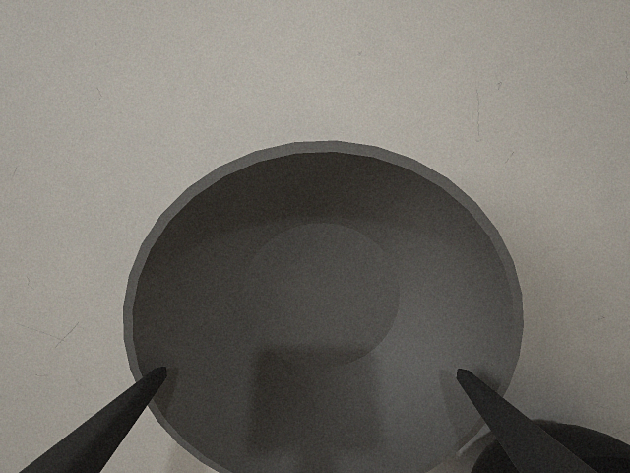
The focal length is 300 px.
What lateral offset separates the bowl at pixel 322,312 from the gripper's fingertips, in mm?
Right by 4 millimetres.

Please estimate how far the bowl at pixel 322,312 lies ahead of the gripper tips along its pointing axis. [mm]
Approximately 32 millimetres.

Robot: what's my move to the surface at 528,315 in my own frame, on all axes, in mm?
Right by 99 millimetres, up by 4 millimetres, forward by 35 millimetres.

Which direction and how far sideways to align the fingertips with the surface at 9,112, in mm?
Left by 118 millimetres.

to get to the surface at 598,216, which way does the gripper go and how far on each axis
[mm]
Right by 121 millimetres, up by 50 millimetres, forward by 33 millimetres.

